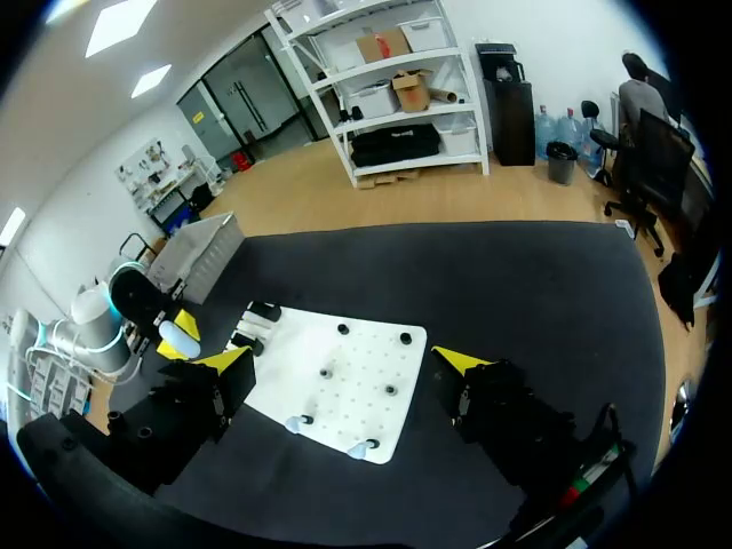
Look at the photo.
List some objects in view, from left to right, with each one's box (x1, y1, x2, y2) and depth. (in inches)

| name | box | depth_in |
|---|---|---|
| white plastic storage box | [148, 214, 244, 304] | 25.4 |
| white perforated board | [245, 308, 427, 464] | 9.9 |
| white plastic storage box | [350, 80, 399, 119] | 53.5 |
| black fabric bag | [351, 125, 440, 167] | 71.2 |
| cardboard box | [392, 70, 431, 112] | 47.0 |
| white plastic storage box | [432, 114, 478, 156] | 57.8 |

